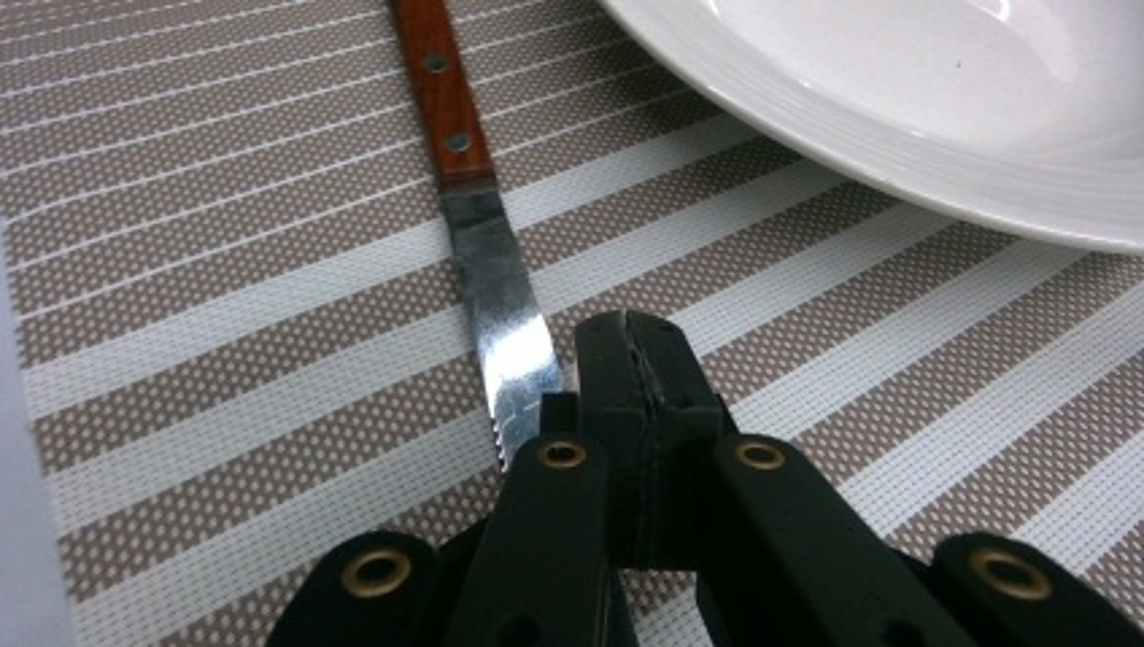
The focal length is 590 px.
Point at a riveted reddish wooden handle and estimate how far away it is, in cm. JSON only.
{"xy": [460, 146], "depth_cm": 13.5}
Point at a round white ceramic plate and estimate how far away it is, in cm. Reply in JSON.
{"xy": [964, 101], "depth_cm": 15.5}
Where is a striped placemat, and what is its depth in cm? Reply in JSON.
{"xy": [252, 384], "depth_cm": 10.9}
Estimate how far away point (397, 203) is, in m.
0.132
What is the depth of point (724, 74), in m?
0.111
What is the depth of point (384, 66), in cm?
15.4
